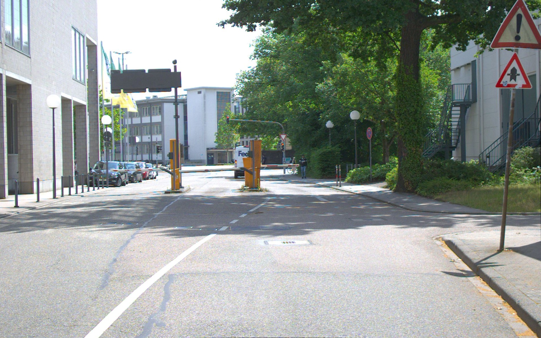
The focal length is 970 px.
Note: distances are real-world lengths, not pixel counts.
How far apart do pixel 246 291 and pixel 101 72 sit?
179ft

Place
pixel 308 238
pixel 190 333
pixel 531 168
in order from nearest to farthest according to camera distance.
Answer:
pixel 190 333
pixel 308 238
pixel 531 168

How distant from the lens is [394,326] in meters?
8.49

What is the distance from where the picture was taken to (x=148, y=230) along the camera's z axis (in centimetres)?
1995

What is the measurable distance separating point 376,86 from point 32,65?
734 inches

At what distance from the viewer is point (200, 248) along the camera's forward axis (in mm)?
15859

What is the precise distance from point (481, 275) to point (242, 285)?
125 inches

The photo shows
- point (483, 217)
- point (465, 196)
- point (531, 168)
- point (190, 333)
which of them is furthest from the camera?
point (531, 168)

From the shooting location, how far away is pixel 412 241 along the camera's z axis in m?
17.1

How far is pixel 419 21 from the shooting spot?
33896mm

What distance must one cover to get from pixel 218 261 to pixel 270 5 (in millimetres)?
16481

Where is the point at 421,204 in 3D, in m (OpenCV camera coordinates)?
(4.40, 1.13, 27.72)

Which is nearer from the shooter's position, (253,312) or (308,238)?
(253,312)

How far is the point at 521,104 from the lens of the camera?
4678cm

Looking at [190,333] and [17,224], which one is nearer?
[190,333]

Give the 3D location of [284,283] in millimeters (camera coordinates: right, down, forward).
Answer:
(185, 1376, 11359)

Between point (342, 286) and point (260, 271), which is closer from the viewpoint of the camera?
point (342, 286)

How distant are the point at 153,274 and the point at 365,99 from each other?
44.6 meters

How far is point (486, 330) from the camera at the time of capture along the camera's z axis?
8204 millimetres

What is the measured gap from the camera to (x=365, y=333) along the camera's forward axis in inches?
320

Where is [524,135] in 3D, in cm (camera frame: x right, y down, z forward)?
(1183, -140, 4469)

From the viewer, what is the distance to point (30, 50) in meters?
40.4

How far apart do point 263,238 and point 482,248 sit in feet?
15.6
